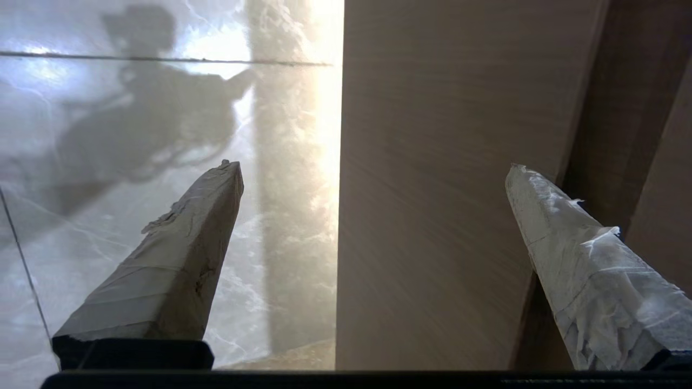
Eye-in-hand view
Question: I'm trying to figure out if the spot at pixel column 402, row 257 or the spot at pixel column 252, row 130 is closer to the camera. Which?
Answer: the spot at pixel column 402, row 257

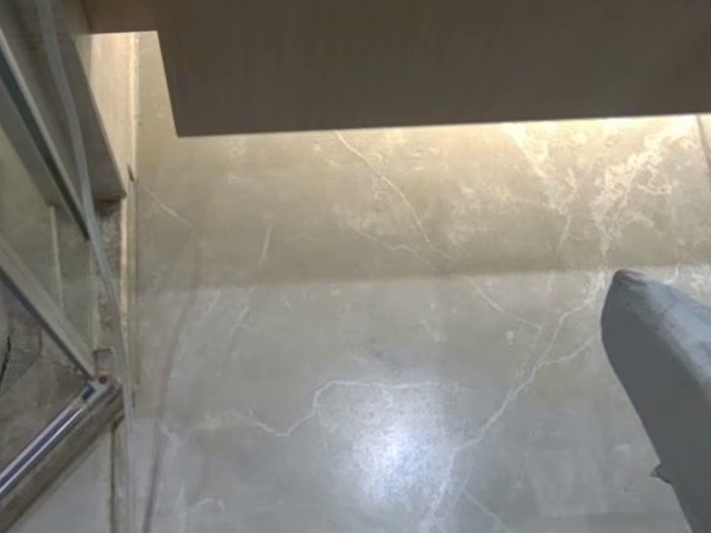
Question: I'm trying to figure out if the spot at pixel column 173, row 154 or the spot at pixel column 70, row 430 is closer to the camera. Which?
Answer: the spot at pixel column 70, row 430

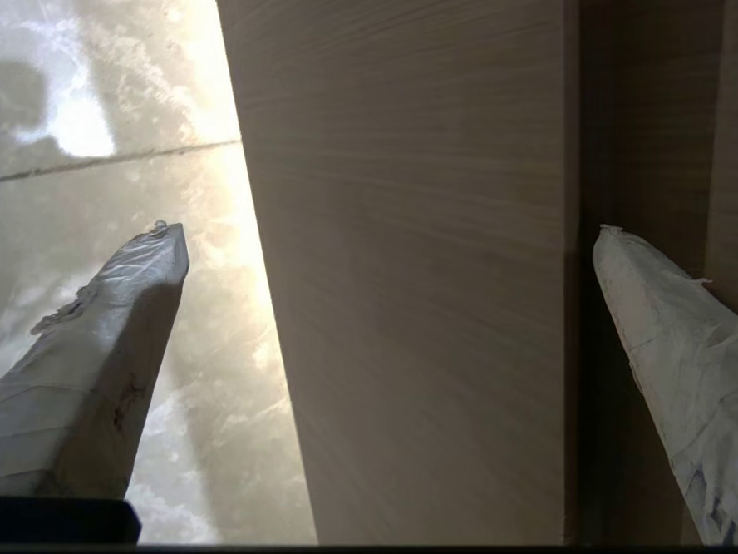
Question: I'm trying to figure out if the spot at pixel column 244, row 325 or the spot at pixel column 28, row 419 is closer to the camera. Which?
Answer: the spot at pixel column 28, row 419

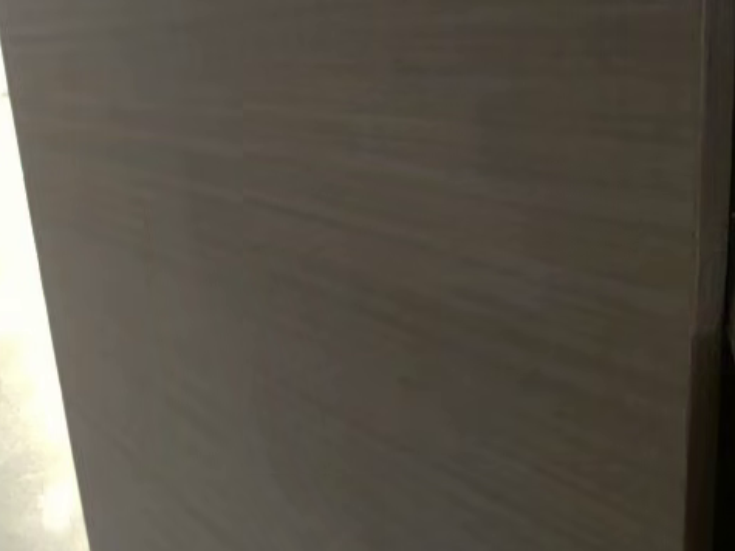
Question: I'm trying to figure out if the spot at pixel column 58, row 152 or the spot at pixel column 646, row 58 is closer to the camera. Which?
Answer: the spot at pixel column 646, row 58

